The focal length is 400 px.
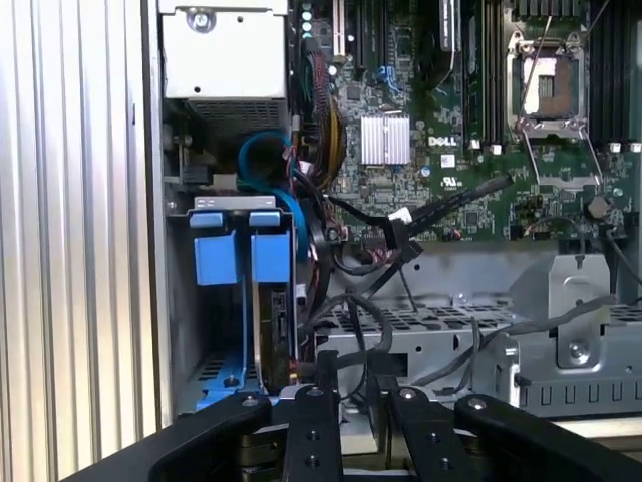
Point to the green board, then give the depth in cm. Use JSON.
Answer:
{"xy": [451, 151], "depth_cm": 36.2}

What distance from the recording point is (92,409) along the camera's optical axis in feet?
1.203

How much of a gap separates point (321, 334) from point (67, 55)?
1.100ft

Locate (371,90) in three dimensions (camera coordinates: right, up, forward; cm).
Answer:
(4.5, 13.8, 35.3)

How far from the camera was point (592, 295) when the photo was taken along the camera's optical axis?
0.291m

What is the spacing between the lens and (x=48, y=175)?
355mm

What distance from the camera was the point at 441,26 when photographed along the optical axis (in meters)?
0.285

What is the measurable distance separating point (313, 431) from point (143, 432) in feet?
1.145

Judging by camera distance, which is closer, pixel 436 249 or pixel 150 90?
pixel 150 90

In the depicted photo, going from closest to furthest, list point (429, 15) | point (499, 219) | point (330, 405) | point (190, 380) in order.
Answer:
point (330, 405)
point (190, 380)
point (429, 15)
point (499, 219)

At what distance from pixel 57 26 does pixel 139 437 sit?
384mm

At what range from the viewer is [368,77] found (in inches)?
13.85

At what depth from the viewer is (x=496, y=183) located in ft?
1.179

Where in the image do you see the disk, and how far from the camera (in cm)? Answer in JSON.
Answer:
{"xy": [271, 314], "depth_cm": 22.6}

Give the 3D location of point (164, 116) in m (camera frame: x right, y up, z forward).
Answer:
(-0.083, 0.067, 0.207)

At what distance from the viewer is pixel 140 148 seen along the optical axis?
1.191 ft

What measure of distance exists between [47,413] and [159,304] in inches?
10.44

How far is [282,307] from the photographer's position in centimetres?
22.6

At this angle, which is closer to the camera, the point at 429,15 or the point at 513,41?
the point at 429,15
